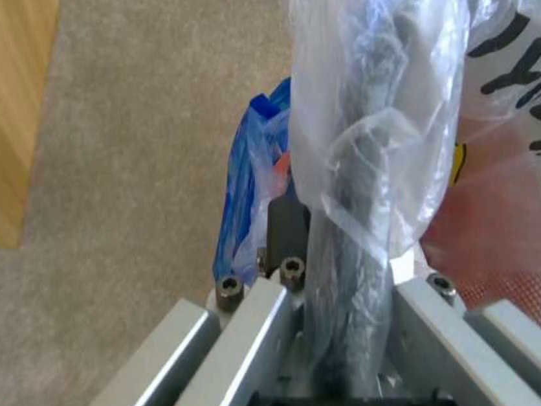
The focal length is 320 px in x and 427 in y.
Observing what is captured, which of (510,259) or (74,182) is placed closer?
(510,259)

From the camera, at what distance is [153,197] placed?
1.561ft

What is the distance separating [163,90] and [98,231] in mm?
203

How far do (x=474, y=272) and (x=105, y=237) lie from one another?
0.437 meters

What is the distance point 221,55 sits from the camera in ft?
1.939

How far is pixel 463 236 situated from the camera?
26.1cm

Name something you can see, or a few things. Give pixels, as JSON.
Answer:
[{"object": "wooden panel", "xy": [4, 87]}]

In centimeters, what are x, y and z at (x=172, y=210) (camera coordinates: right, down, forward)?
(-14.7, 0.8, 48.0)

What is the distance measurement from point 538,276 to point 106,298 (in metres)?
0.457

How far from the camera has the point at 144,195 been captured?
18.65 inches

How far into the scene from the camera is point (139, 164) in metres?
0.485

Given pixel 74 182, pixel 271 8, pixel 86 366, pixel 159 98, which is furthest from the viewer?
pixel 271 8

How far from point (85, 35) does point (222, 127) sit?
0.805 ft

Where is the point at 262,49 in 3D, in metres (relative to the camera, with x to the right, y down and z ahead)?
(-0.016, -0.228, 0.620)

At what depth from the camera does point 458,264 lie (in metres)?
0.268

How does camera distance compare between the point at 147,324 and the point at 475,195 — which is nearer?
the point at 475,195

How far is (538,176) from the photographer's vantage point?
20.3 cm

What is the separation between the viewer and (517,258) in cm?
23.3
